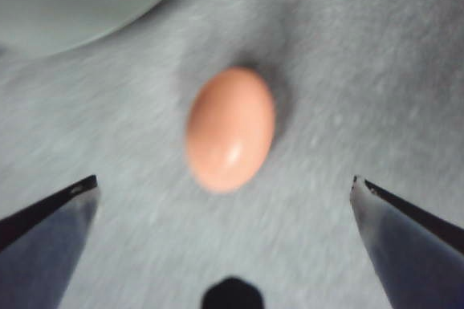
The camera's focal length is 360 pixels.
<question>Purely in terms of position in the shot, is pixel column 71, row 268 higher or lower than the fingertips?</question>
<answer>lower</answer>
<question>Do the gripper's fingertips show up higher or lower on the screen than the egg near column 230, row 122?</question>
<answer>lower</answer>
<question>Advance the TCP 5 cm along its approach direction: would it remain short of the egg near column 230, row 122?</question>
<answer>nope</answer>
